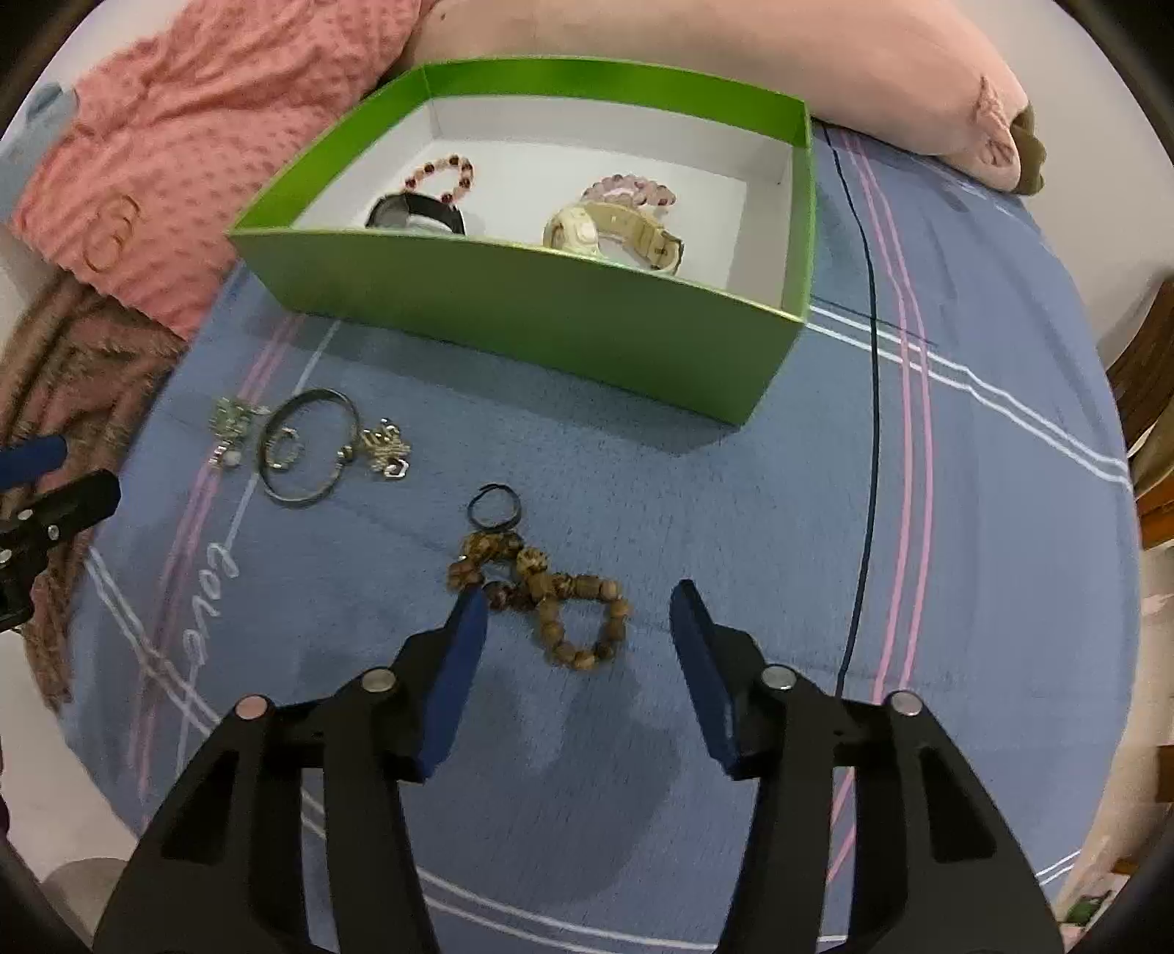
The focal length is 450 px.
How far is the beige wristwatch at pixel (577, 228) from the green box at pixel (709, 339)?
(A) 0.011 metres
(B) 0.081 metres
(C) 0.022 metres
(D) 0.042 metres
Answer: B
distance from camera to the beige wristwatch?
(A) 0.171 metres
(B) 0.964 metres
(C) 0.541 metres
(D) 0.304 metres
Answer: A
